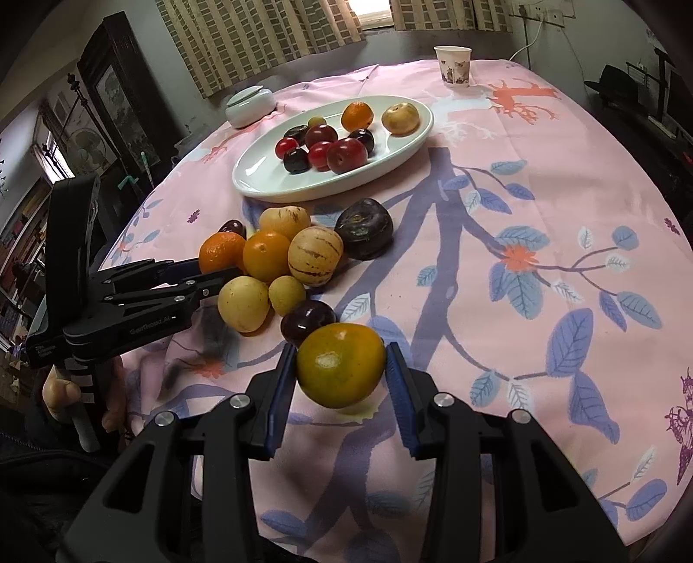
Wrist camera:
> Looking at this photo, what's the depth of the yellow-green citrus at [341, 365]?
I'd say 10.4 cm.
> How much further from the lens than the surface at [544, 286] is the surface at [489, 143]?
By about 10.0 cm.
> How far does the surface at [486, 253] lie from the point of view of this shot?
Maybe 16.4 cm.
